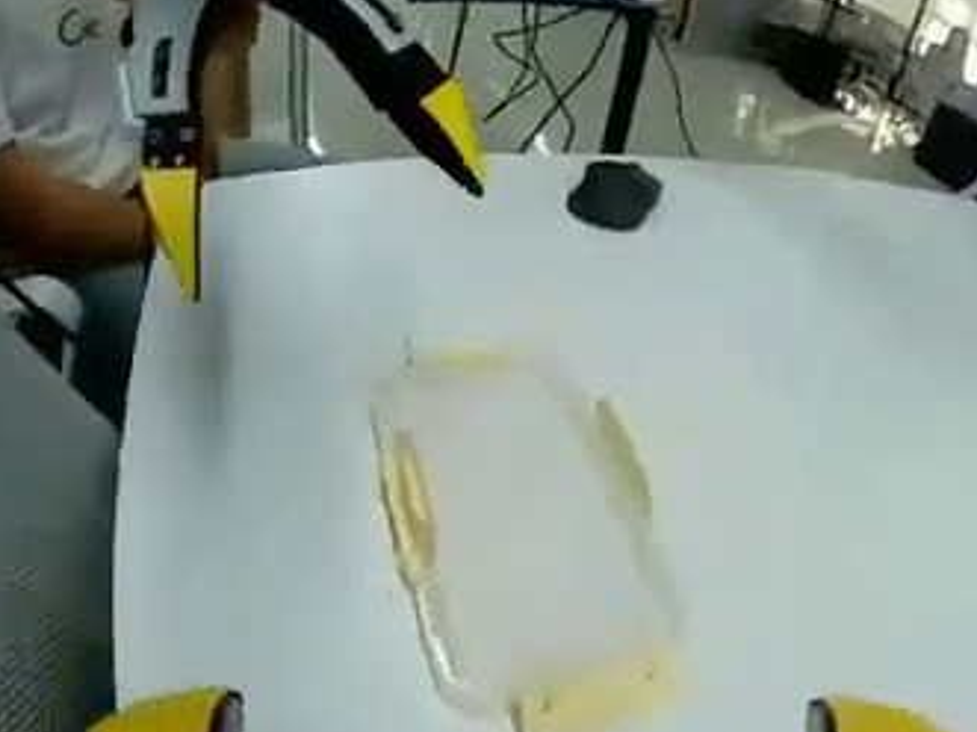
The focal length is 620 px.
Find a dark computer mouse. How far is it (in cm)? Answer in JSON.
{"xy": [618, 193], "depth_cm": 45.7}
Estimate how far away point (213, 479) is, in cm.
26.1
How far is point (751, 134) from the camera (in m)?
2.98
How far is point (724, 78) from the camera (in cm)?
379.1
